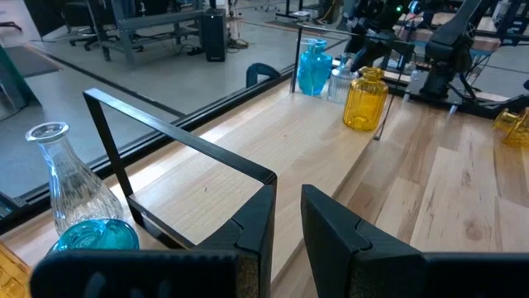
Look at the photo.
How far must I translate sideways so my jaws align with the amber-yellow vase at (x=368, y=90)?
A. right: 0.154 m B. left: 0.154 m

A. right: 0.154 m

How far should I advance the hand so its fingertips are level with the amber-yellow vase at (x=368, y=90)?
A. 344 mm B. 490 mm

A. 344 mm

